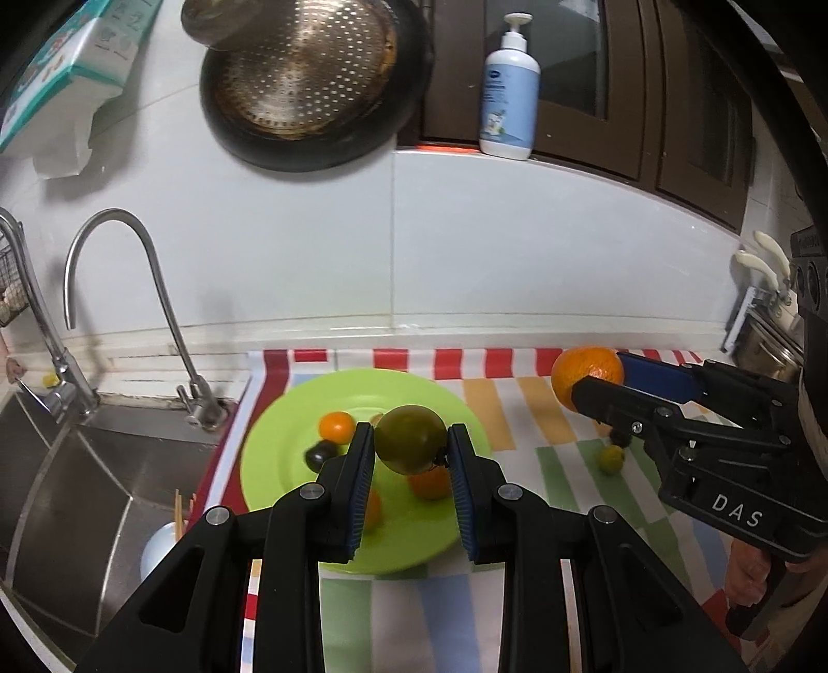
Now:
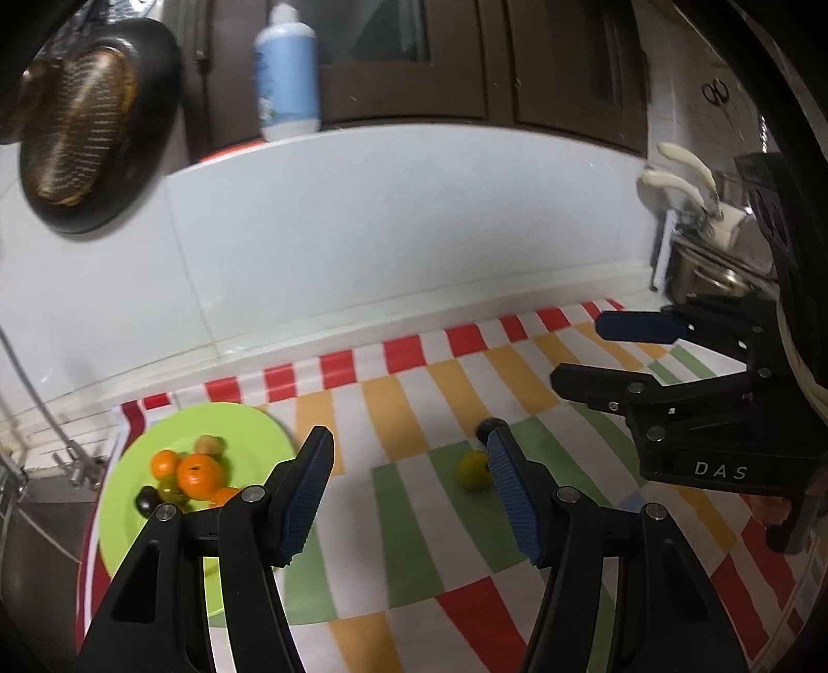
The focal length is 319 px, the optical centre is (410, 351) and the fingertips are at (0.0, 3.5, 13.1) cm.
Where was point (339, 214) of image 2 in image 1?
[533, 236]
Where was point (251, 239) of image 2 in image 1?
[460, 235]
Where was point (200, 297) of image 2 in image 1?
[395, 270]
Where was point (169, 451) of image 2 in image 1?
[345, 413]
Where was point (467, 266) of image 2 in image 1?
[605, 302]
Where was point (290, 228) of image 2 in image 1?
[493, 235]
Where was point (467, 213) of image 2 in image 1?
[616, 260]
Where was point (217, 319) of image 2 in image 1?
[402, 294]
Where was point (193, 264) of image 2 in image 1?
[399, 239]
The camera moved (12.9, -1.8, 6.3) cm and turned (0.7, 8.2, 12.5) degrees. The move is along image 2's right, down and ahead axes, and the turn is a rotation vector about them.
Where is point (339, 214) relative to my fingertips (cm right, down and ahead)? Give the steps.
Match in image 1: (533, 236)
Lens distortion: too large to triangulate
Depth ≈ 27.5 cm
Right of the camera ≈ -6.7 cm
Down from the camera ≈ -12.9 cm
From the fingertips = (right, down, depth) − fingertips = (-6.7, -12.9, 27.5) − (0.0, 3.5, 13.1) = (-6.7, -16.4, 14.4) cm
Between the fingers? no
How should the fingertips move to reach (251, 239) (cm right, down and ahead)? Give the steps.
Match in image 1: (460, 235)
Lens distortion: too large to triangulate
Depth ≈ 25.7 cm
Right of the camera ≈ -14.8 cm
Down from the camera ≈ -10.4 cm
From the fingertips = (right, down, depth) − fingertips = (-14.8, -10.4, 25.7) − (0.0, 3.5, 13.1) = (-14.8, -13.9, 12.6) cm
Between the fingers? no
